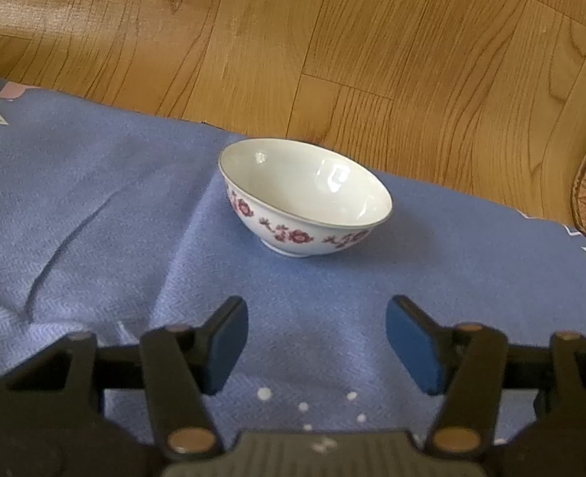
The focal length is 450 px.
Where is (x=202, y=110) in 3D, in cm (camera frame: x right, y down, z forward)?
(-7.7, -10.7, 36.1)

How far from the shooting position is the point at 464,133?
401 mm

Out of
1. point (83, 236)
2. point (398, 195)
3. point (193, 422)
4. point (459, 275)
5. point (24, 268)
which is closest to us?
point (193, 422)

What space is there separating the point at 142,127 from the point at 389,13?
231 mm

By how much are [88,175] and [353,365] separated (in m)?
0.183

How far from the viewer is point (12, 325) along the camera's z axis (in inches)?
5.88

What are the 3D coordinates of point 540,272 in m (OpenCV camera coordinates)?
(0.178, 0.027, 0.288)

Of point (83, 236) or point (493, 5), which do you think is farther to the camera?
point (493, 5)

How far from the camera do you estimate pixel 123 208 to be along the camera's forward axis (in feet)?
0.755

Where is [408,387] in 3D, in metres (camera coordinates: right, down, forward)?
(0.048, 0.064, 0.178)

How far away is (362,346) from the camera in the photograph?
0.191 metres

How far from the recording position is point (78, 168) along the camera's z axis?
24.8 centimetres

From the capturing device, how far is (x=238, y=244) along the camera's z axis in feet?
0.757

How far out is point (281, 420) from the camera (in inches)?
6.09

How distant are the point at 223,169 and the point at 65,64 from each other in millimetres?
247

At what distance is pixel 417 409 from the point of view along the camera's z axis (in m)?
0.170

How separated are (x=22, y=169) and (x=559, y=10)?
1.500 ft

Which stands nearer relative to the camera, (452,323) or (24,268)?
(24,268)

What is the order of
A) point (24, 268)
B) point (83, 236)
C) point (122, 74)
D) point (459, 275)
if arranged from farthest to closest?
point (122, 74), point (459, 275), point (83, 236), point (24, 268)

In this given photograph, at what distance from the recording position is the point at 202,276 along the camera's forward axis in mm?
203

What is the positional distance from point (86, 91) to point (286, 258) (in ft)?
0.812

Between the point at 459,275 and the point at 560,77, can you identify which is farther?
the point at 560,77

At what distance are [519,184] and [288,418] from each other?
36.1 cm
